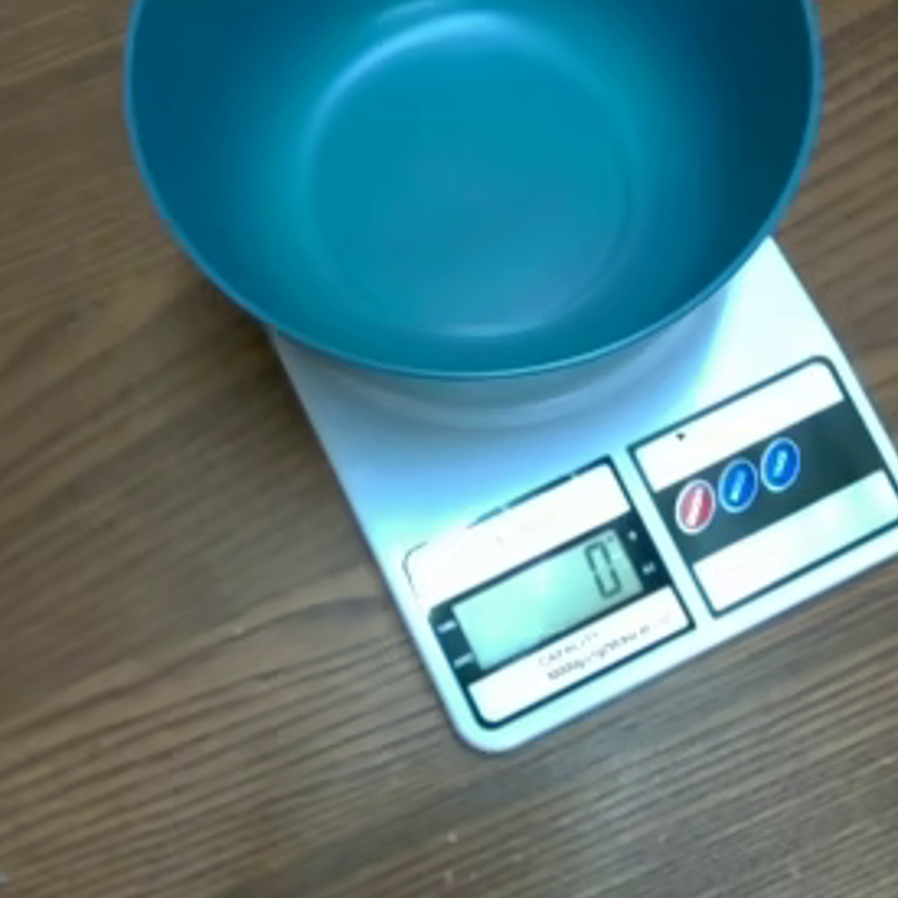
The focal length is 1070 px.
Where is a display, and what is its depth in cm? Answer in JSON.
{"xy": [569, 586], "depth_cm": 30.7}
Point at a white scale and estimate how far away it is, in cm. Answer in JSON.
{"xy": [612, 511], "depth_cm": 31.0}
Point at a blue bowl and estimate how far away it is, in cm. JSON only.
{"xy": [475, 99], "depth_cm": 32.1}
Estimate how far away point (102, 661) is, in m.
0.321
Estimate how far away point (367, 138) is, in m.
0.318
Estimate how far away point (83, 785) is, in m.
0.311
